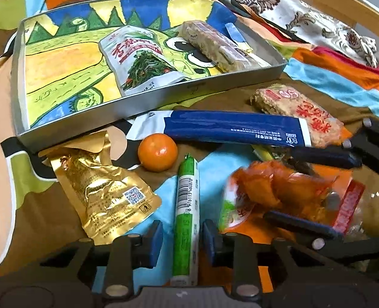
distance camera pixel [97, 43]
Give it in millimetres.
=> Around 268 millimetres
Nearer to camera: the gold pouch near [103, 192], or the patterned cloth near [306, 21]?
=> The gold pouch
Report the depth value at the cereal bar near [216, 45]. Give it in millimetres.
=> Around 271 millimetres
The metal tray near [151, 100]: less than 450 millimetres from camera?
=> Yes
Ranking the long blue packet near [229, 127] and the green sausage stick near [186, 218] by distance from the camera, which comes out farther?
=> The long blue packet
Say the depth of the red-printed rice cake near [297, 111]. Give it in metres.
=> Around 0.22 metres
